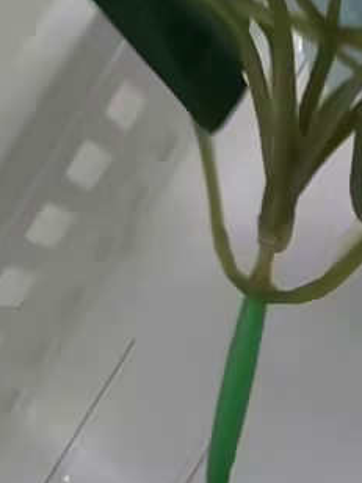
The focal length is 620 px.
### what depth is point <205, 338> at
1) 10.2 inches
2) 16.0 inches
1

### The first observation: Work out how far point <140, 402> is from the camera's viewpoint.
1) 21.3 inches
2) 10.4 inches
2

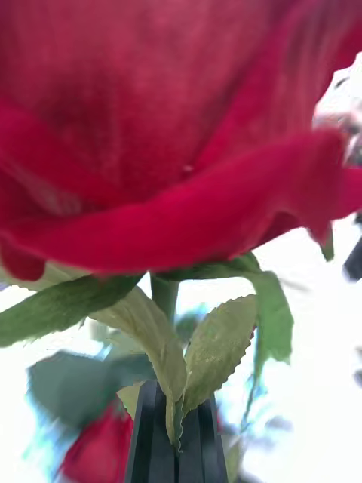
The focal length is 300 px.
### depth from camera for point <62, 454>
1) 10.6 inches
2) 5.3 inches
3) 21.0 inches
1

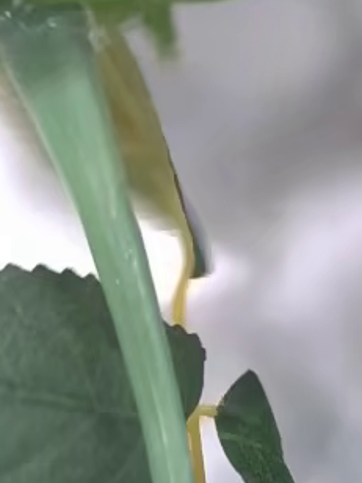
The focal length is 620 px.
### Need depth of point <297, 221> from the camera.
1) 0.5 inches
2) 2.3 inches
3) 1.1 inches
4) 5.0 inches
4

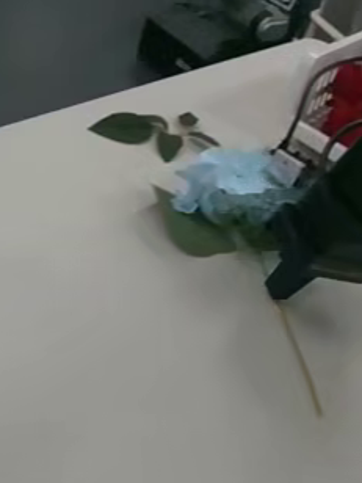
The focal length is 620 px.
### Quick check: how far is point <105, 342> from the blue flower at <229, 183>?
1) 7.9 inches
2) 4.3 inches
1

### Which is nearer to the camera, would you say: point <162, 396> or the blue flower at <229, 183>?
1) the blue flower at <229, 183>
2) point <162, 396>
2

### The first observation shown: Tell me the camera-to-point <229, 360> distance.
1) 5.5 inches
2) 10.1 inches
2

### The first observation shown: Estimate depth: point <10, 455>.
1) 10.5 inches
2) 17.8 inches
1

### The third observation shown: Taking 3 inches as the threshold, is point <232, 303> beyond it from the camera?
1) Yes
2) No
1

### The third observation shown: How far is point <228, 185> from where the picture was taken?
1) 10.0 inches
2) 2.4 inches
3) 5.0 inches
3

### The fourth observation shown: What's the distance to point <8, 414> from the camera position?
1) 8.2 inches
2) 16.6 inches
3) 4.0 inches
2

